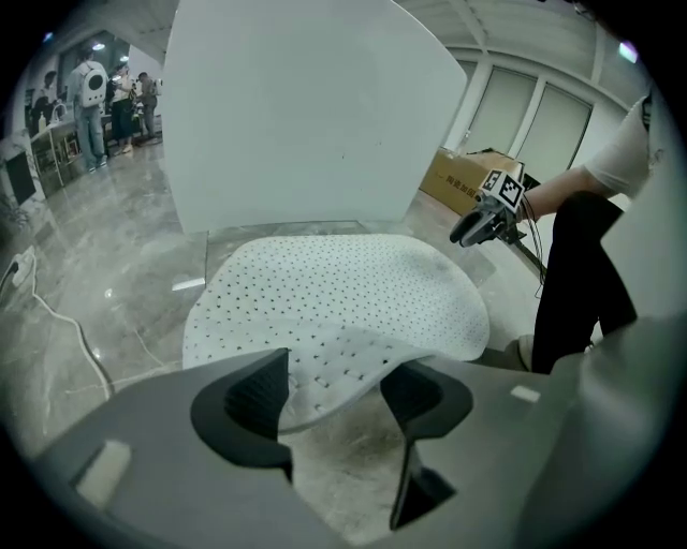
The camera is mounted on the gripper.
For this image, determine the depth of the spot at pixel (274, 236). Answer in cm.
about 34.4cm

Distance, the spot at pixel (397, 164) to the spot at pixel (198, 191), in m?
about 0.508m

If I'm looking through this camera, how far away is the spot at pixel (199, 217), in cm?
about 27.5cm

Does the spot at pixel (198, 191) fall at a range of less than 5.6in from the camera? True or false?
false

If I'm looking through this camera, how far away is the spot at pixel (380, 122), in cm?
about 29.6cm

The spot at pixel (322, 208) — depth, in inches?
about 16.6in

